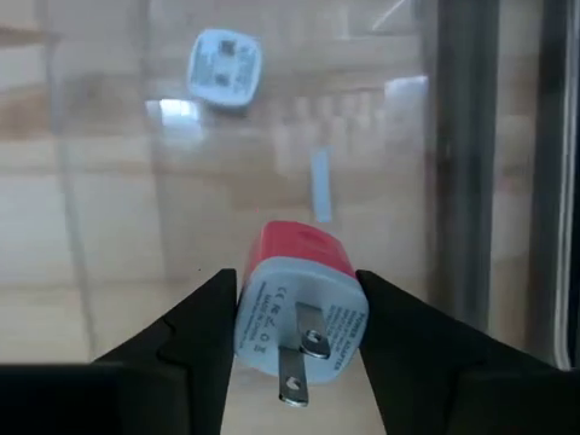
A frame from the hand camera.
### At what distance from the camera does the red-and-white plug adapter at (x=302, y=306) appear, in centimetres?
Looks like 8.8 centimetres.

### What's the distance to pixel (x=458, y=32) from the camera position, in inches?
I'd estimate 8.1 inches.

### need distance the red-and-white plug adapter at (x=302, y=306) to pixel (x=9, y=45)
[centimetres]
About 20.2 centimetres apart.

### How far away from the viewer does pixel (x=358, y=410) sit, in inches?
The depth is 9.3 inches.

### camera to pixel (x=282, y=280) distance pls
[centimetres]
8.7 centimetres or so.

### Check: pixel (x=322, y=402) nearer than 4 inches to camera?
No.

